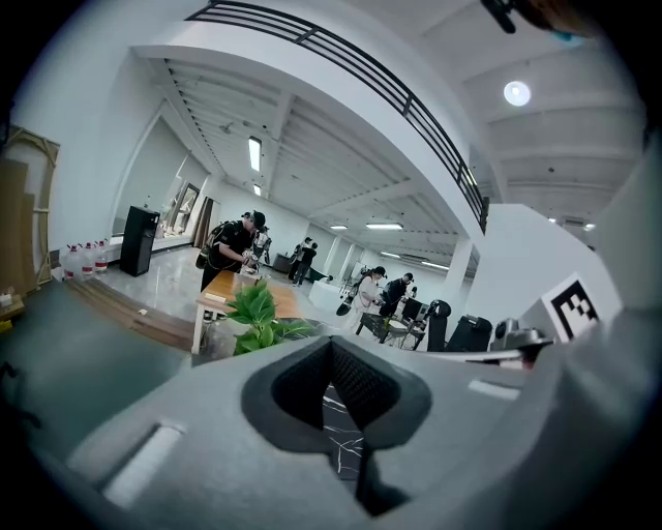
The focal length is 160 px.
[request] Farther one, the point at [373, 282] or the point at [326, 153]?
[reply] point at [373, 282]
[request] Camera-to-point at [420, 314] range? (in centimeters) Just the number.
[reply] 329
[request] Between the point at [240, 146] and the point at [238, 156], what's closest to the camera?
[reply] point at [240, 146]
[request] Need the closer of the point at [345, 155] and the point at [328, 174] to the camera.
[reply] point at [345, 155]
